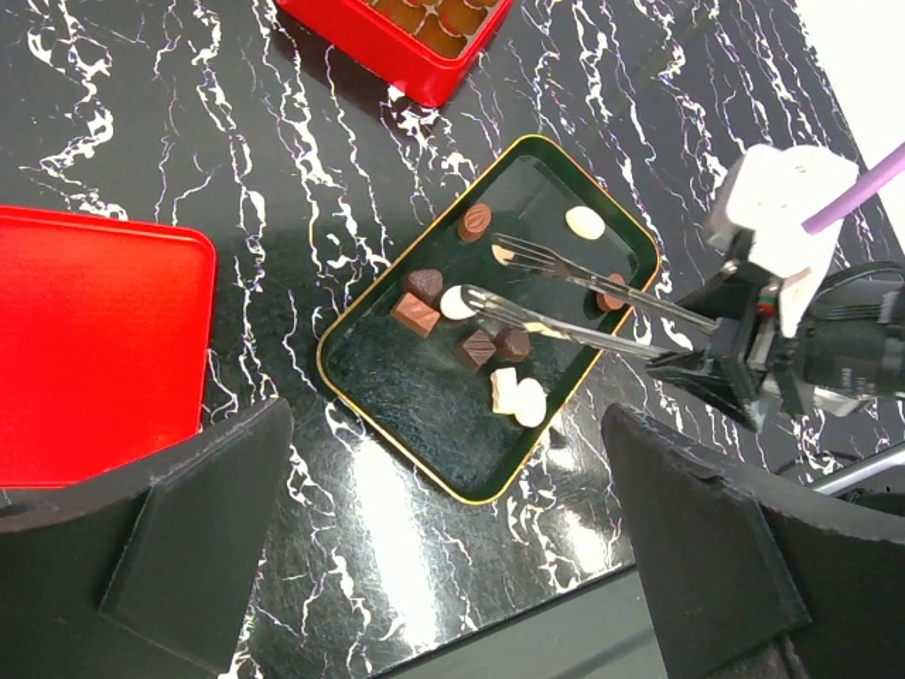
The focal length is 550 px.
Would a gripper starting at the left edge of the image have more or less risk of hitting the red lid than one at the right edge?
more
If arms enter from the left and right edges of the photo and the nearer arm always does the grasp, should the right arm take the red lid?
no
